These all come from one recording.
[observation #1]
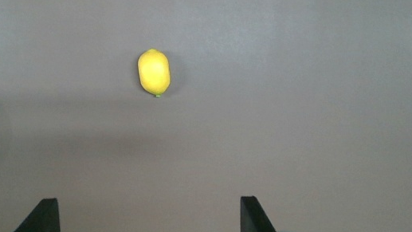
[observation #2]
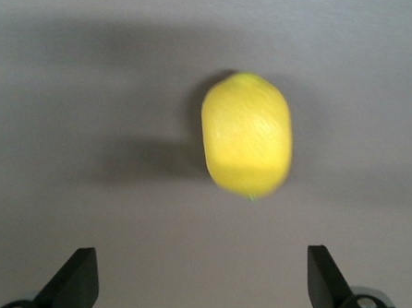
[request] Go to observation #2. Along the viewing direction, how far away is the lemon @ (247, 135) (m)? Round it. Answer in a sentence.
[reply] The lemon @ (247, 135) is at a depth of 0.21 m.
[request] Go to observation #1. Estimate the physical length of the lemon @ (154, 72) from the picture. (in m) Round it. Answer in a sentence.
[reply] Along its longest axis, the lemon @ (154, 72) measures 0.09 m.
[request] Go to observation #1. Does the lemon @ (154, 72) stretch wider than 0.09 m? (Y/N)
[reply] N
